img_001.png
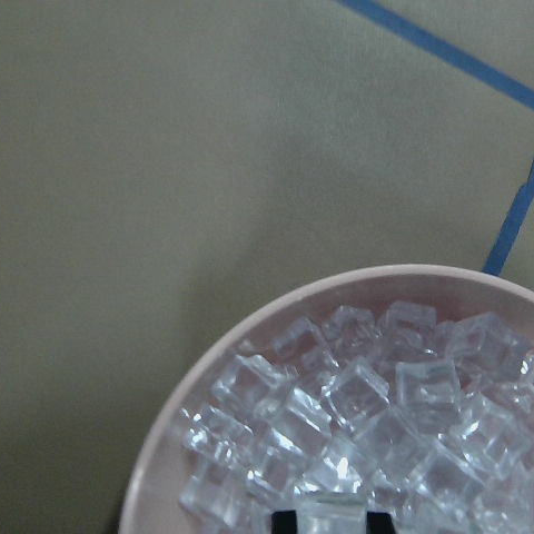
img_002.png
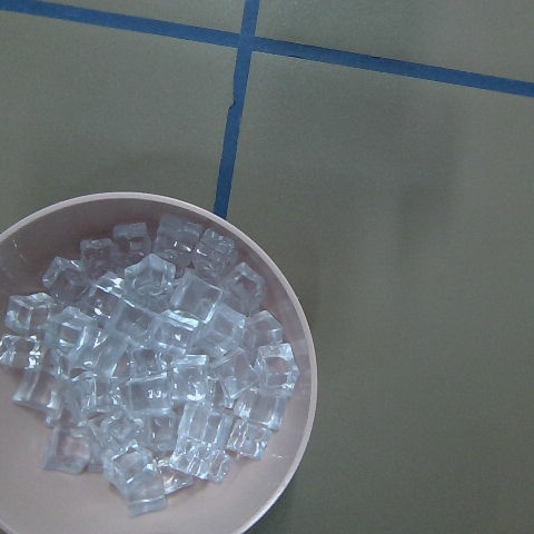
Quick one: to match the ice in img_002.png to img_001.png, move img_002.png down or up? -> down
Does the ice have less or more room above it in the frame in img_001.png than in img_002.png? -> more
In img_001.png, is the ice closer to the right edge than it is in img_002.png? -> yes
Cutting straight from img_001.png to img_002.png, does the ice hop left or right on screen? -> left
